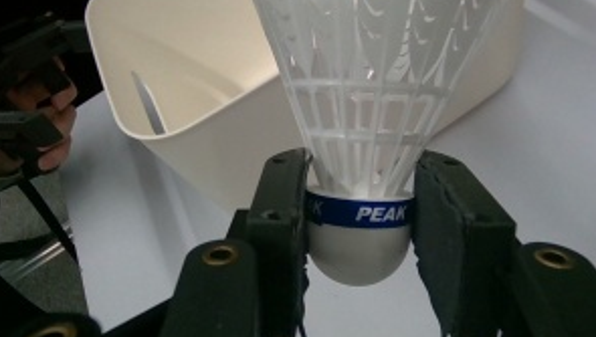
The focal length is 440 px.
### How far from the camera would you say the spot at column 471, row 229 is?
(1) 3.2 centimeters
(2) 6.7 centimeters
(2)

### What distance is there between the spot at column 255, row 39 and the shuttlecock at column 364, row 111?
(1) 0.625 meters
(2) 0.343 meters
(2)

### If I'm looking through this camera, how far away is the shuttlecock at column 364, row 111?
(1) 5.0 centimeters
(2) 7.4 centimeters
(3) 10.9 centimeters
(2)

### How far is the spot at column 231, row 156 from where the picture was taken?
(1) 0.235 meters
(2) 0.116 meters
(1)

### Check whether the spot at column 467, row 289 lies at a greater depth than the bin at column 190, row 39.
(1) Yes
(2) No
(2)

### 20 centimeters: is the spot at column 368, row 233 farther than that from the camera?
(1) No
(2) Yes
(1)

